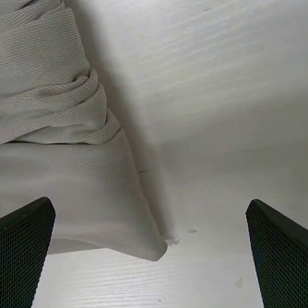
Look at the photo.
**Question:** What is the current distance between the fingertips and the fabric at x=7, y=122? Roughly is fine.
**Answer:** The fabric at x=7, y=122 is 92 mm away.

